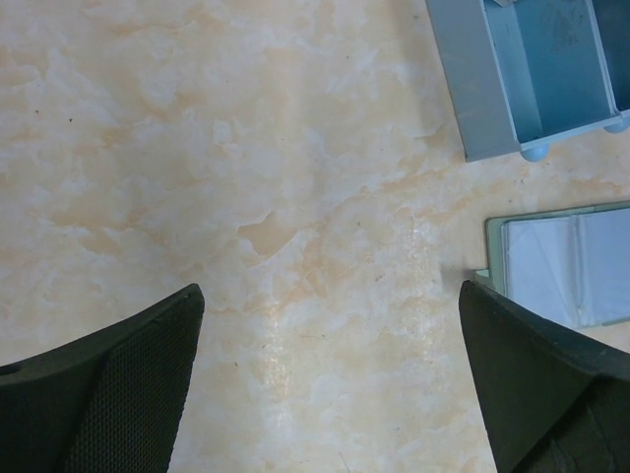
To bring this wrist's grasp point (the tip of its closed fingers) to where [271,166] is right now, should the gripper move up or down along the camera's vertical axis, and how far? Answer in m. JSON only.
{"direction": "up", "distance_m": 0.071}

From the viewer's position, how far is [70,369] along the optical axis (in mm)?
78

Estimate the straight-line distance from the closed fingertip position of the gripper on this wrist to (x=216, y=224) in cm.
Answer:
17.8

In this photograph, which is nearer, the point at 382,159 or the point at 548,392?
the point at 548,392

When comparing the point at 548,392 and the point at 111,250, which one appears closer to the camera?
the point at 548,392

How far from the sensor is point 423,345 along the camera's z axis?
0.336 metres

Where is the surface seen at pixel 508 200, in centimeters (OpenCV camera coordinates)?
(15.9, -2.9, 34.1)

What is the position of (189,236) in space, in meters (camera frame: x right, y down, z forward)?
(-0.088, 0.000, 0.305)

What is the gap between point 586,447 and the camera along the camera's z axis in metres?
0.074

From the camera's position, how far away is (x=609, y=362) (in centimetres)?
7.8

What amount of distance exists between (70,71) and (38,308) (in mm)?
161

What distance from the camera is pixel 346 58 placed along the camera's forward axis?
12.44 inches

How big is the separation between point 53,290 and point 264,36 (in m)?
0.228

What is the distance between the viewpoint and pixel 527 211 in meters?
0.344

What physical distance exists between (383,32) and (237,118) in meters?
0.129

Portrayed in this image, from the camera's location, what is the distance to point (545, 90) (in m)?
0.318

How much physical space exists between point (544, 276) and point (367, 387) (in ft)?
0.562

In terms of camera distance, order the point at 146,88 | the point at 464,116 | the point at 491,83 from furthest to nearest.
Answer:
the point at 464,116 > the point at 146,88 > the point at 491,83

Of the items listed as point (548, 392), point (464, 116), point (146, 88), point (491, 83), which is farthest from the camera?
point (464, 116)

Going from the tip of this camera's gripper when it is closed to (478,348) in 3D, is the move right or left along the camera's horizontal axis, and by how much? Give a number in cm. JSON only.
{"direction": "right", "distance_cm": 4.3}

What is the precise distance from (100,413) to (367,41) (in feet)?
1.006

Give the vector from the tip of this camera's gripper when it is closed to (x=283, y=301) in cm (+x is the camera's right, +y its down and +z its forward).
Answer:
(-2.9, 2.8, 16.8)

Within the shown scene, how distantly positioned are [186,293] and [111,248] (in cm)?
19.1

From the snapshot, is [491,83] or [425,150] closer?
[491,83]

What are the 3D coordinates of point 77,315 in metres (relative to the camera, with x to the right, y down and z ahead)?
(-0.163, 0.054, 0.297)

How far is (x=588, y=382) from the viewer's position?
0.073 meters

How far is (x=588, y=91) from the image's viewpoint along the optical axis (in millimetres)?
280
